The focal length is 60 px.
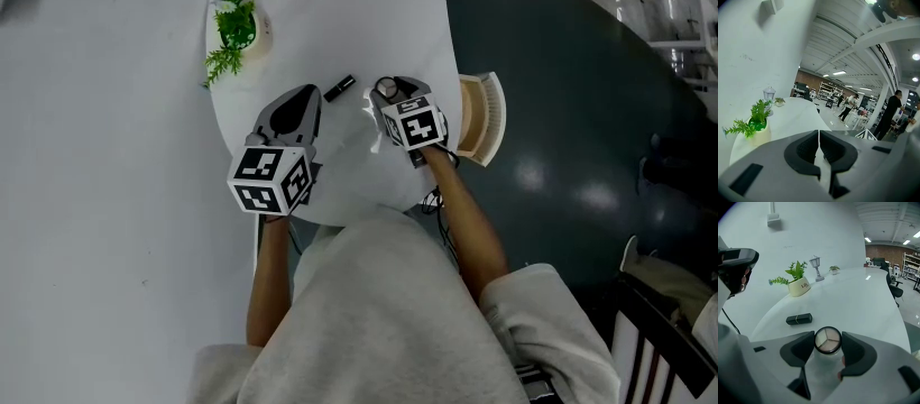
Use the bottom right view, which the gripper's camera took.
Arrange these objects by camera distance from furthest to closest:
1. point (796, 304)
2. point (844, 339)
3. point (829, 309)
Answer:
point (796, 304), point (829, 309), point (844, 339)

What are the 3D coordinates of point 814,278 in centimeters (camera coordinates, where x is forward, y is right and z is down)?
(50.9, -4.7, -21.7)

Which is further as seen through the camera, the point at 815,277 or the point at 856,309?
the point at 815,277

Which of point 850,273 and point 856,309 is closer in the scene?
point 856,309

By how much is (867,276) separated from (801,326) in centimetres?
45.7

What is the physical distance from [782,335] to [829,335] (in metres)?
0.135

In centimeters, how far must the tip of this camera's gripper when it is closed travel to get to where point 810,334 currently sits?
2.8

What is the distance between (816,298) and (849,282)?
200mm

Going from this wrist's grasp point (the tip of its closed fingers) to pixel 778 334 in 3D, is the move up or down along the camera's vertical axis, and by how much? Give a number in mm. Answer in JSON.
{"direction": "down", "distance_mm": 39}

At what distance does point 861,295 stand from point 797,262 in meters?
0.316

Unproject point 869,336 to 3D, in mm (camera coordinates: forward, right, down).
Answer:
(78, 91, 64)

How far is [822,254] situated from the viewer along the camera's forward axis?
47.9 centimetres

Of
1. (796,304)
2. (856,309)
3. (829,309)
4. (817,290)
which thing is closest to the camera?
(856,309)

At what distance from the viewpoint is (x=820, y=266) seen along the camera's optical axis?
0.517 m

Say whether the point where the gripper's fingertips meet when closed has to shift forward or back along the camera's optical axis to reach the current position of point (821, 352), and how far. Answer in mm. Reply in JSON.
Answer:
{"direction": "back", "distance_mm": 30}

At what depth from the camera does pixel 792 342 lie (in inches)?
2.29

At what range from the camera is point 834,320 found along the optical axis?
0.453ft

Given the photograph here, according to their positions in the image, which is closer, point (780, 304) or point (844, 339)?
point (844, 339)

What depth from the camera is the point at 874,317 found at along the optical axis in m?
0.101

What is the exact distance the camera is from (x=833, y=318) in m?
0.143

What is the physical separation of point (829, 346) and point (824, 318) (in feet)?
0.251

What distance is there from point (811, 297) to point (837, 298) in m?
0.116

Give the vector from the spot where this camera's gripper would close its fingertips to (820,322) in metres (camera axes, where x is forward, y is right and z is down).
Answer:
(0.037, -0.006, -0.003)

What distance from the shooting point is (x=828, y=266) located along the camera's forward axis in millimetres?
560

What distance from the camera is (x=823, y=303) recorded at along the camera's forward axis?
203mm

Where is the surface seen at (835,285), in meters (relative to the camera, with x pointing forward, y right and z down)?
(0.294, 0.084, -0.090)

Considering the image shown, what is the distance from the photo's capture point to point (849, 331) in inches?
4.10
